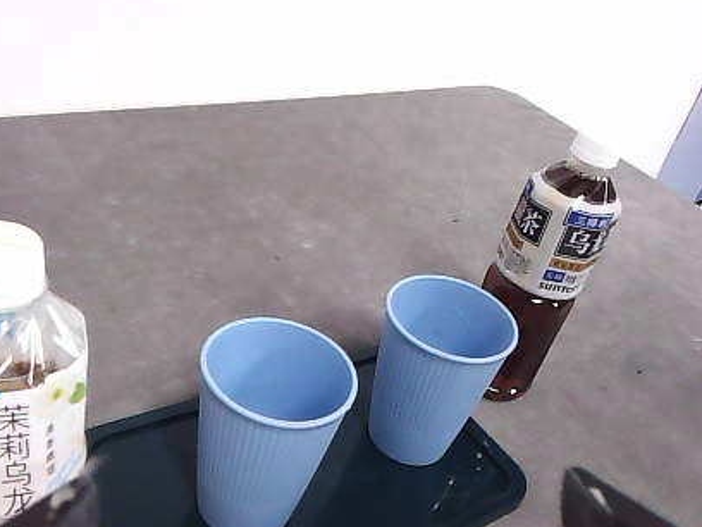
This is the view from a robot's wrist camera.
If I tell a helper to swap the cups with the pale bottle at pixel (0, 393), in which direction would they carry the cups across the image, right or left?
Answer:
left
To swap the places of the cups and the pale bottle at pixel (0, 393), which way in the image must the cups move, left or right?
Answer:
left
